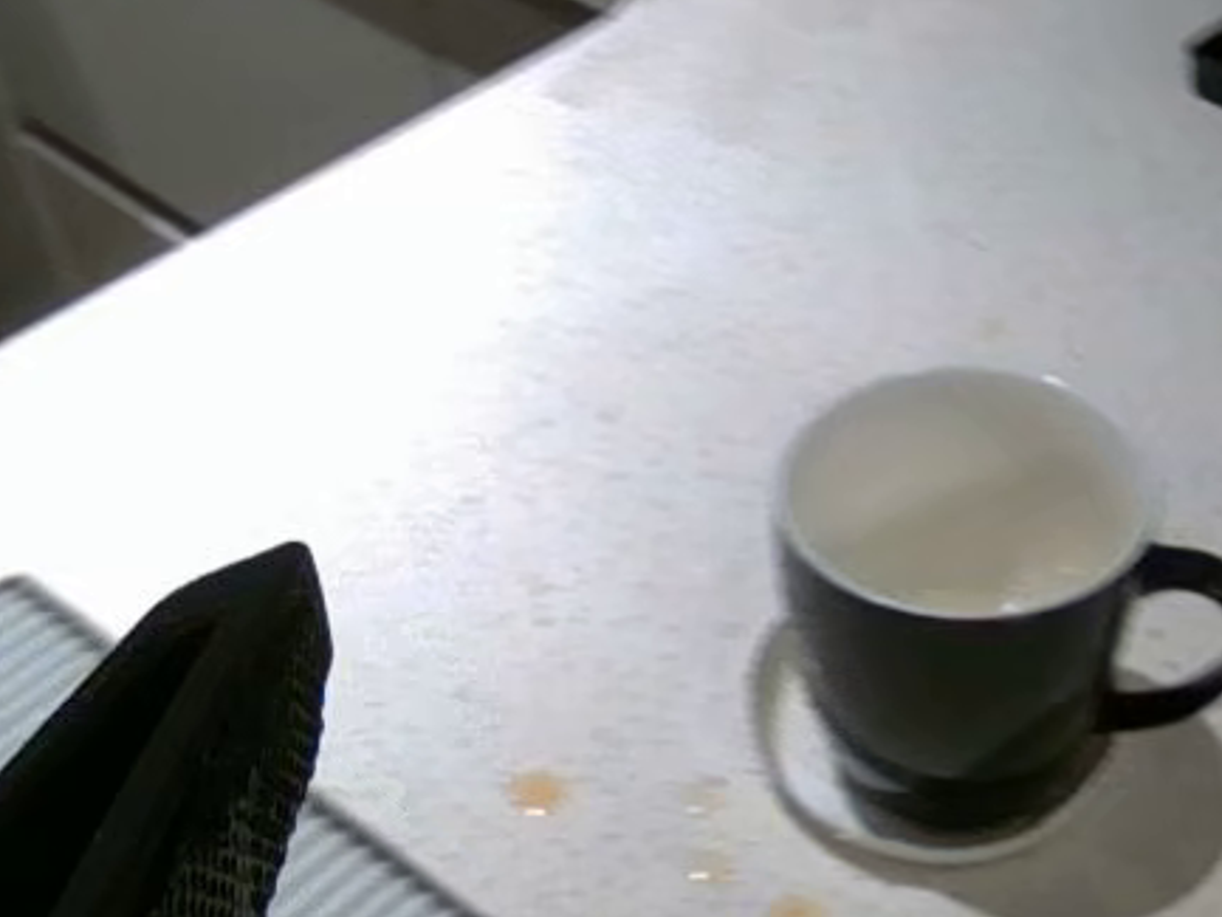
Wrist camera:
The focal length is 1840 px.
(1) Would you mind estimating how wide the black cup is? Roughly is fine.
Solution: 10 centimetres
